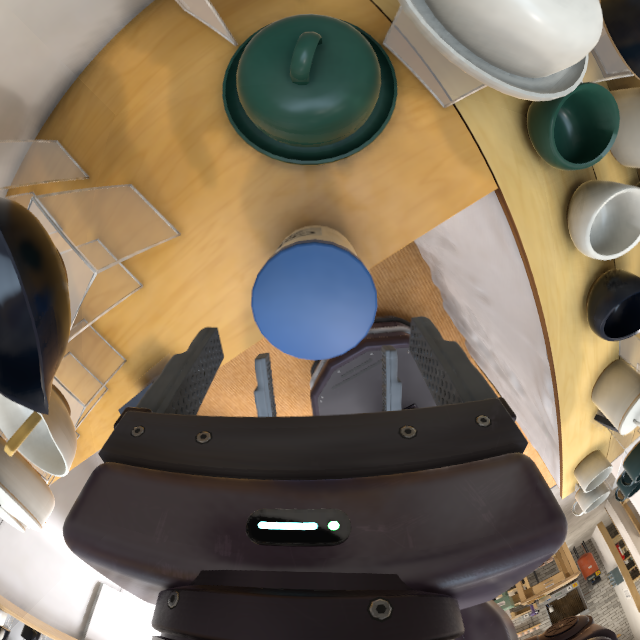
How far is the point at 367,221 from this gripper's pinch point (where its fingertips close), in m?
0.155

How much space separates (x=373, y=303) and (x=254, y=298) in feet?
0.255

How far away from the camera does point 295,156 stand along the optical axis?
0.238 meters

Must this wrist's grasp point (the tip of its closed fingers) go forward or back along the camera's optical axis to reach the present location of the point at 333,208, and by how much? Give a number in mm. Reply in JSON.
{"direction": "forward", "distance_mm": 102}

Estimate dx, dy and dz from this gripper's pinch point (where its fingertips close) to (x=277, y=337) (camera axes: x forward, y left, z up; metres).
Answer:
(0.043, 0.026, -0.002)

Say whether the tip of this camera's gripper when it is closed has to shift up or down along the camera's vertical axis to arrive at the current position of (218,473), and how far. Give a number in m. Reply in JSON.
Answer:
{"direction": "down", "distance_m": 0.024}

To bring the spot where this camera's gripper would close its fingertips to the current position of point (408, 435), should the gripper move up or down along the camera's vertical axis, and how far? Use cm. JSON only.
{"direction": "down", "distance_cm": 1.7}

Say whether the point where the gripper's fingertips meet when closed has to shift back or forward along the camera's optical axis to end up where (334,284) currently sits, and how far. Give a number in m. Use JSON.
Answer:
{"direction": "forward", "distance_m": 0.027}

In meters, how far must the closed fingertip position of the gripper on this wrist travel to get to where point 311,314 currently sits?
0.038

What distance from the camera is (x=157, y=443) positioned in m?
0.066

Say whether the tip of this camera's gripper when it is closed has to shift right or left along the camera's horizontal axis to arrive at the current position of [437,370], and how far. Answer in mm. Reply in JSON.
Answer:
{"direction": "right", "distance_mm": 52}

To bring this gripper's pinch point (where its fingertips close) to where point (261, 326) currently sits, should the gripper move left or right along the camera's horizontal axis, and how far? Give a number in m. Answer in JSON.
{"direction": "left", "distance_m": 0.037}

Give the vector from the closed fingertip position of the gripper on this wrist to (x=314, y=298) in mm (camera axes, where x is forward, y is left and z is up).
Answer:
(31, 0, 24)

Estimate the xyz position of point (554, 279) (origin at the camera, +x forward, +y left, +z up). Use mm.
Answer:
(291, -286, 49)

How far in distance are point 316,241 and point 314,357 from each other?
0.081m

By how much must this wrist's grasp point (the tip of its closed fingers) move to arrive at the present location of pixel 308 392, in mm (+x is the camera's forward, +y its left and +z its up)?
(1128, 47, -305)

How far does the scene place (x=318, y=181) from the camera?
0.838ft

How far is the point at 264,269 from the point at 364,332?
0.079 metres

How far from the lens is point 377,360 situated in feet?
3.012

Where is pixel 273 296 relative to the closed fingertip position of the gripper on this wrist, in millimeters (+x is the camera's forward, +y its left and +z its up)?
(30, 27, 25)
